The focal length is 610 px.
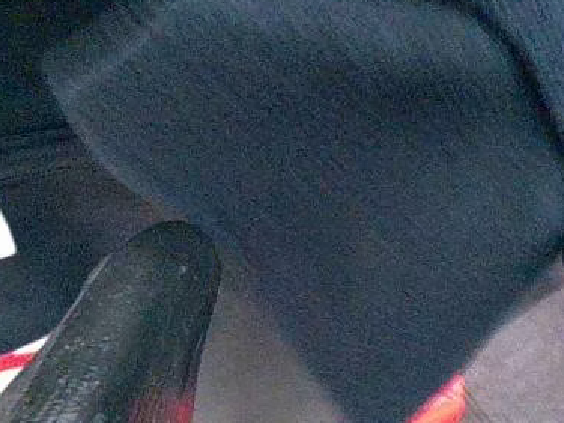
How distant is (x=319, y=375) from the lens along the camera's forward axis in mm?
113

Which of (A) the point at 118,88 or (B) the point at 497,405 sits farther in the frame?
(B) the point at 497,405

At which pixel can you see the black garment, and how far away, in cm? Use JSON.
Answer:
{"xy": [342, 206], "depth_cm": 10.0}

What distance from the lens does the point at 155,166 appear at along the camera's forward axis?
0.098 meters

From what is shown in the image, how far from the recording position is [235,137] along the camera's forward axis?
95mm

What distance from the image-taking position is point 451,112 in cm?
9.3

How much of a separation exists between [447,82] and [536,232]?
0.031 meters

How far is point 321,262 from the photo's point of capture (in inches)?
4.12

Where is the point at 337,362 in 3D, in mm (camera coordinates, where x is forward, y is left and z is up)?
(112, -10, -28)

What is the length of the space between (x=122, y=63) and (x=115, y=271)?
0.103ft

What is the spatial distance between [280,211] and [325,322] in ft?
0.077

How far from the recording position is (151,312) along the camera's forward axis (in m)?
0.070

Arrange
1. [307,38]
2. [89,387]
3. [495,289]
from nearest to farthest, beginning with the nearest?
[89,387] → [307,38] → [495,289]

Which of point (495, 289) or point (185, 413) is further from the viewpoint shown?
point (495, 289)

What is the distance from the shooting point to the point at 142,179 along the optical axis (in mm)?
100

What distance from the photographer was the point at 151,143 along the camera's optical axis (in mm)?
96

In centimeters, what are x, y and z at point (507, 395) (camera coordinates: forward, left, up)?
(52.7, -20.3, -16.5)

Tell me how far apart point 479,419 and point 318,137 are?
0.494 meters
